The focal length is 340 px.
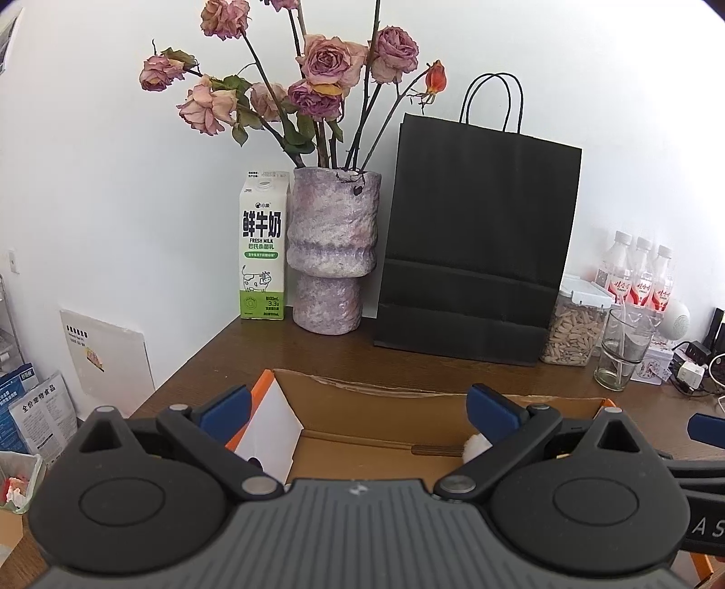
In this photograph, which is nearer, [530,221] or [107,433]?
[107,433]

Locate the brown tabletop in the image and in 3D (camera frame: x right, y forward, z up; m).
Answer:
[254,349], at (-0.145, 0.448, -0.064)

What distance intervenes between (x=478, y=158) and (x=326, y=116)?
0.204 meters

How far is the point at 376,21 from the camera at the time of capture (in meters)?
0.271

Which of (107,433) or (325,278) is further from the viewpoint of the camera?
(325,278)

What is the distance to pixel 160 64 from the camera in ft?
1.008

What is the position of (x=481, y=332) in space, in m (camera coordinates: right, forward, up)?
(0.174, 0.461, -0.041)

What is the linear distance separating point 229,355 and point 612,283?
612 millimetres

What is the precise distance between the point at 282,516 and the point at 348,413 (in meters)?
0.246

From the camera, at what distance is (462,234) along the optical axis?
1.408 feet

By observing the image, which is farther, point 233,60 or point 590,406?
point 233,60

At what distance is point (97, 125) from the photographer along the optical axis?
1.809ft

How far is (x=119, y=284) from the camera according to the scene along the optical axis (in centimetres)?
69.0

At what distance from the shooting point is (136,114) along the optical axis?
534 mm

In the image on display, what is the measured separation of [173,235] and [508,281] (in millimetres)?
627

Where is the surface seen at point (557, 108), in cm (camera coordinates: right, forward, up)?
(33.0, 42.4, 32.4)

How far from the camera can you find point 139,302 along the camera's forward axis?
0.695 m

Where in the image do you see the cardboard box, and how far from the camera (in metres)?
[408, 394], 0.275 metres

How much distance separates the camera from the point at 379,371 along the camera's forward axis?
16.97 inches

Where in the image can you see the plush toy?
(476,442)
